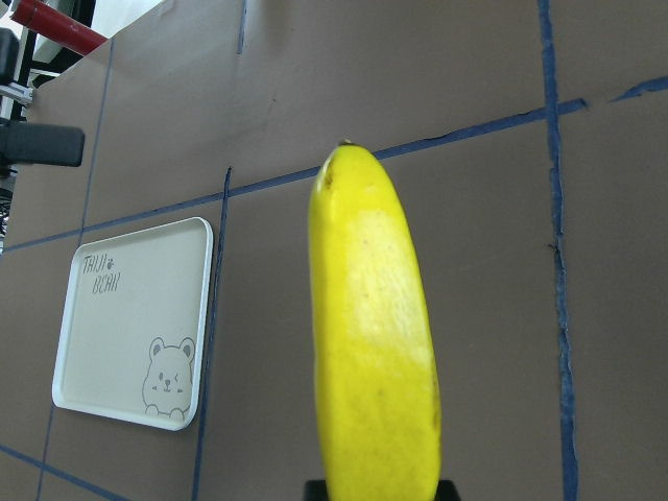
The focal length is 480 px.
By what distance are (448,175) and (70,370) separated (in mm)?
692

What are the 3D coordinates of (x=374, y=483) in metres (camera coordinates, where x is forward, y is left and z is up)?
(0.107, -0.009, -0.052)

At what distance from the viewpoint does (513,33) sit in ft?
1.375

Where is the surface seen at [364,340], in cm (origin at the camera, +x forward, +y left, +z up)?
(11.4, -0.7, -2.2)

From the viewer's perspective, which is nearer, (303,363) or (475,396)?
(475,396)

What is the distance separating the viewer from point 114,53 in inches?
37.13

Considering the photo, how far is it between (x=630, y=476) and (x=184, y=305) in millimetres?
510

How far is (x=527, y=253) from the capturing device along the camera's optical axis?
0.374m

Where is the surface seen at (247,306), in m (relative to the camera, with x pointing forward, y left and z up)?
(0.560, 0.101, -0.067)

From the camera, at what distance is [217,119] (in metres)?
0.675

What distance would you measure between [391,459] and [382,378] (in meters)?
0.018

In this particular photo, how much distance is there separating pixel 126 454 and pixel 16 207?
752mm

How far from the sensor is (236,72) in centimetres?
66.9

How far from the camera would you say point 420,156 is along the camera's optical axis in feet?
1.488

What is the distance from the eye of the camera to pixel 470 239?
1.330ft

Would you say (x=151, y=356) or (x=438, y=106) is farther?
(x=151, y=356)

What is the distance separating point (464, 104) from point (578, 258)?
0.171 meters

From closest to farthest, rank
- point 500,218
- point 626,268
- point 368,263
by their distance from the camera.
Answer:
1. point 368,263
2. point 626,268
3. point 500,218

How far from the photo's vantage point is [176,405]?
0.600 m

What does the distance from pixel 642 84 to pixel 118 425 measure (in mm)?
716

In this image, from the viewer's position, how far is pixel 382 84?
500mm

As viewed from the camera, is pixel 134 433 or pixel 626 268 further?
pixel 134 433

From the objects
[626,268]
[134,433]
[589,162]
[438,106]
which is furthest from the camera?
[134,433]
